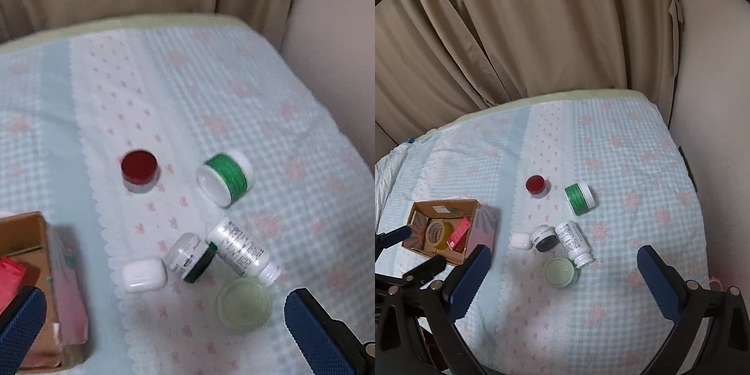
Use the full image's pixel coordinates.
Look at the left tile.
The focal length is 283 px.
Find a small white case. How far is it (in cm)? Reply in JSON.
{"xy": [145, 274], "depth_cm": 33.9}
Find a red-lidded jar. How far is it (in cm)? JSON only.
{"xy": [140, 166], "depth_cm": 37.8}
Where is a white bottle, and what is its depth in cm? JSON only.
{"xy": [244, 251], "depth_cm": 32.5}
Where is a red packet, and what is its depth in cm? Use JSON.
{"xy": [1, 290], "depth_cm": 28.8}
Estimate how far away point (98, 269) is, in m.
0.346
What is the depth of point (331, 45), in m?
0.556
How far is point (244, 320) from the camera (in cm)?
29.0
